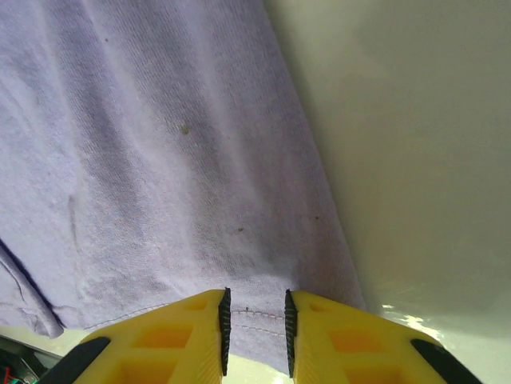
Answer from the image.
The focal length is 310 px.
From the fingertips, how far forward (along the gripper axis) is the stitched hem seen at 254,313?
14 millimetres

